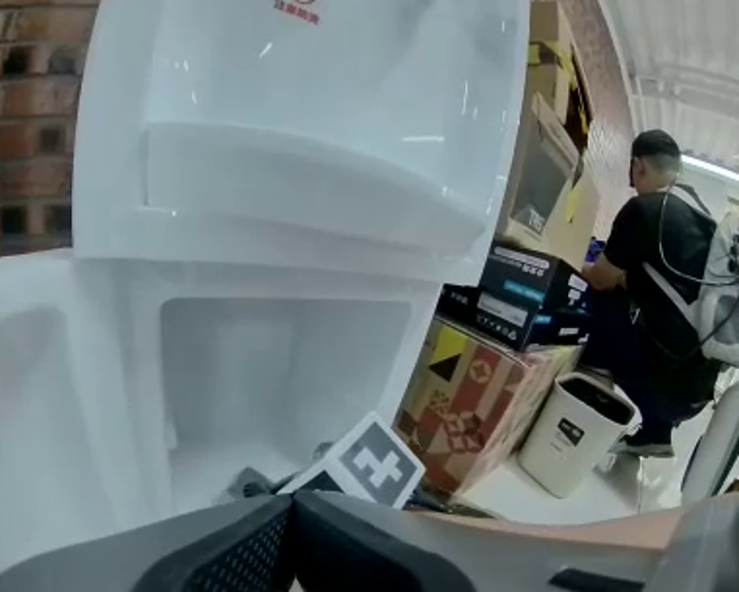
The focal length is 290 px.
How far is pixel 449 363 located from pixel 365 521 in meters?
0.445

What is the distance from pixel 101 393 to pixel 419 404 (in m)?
0.508

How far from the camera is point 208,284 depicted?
151 mm

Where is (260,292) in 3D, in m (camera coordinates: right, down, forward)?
(-0.068, -0.004, 0.176)

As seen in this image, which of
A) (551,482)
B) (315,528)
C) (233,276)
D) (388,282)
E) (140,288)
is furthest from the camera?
(551,482)

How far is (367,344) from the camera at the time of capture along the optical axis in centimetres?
32.7

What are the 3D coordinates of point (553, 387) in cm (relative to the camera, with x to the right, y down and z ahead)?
(43.4, 19.5, 63.4)

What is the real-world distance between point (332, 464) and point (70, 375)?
0.167 metres

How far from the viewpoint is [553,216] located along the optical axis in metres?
0.518

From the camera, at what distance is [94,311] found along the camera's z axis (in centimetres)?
9.8

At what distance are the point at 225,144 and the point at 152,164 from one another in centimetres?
3.0

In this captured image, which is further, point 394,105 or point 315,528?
point 394,105

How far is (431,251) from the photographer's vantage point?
202mm

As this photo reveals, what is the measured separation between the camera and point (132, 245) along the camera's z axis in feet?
0.311

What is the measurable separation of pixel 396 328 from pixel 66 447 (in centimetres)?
28.6

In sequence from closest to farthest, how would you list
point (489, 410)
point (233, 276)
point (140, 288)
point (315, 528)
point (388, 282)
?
point (315, 528) < point (140, 288) < point (233, 276) < point (388, 282) < point (489, 410)

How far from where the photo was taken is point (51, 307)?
7.6cm

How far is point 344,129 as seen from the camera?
0.562ft

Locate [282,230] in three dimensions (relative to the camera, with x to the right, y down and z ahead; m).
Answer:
(-0.040, -0.032, 0.132)

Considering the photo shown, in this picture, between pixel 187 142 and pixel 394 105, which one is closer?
pixel 187 142

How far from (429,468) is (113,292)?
578 mm

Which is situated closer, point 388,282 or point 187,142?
point 187,142

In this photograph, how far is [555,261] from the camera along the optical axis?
42.4 centimetres
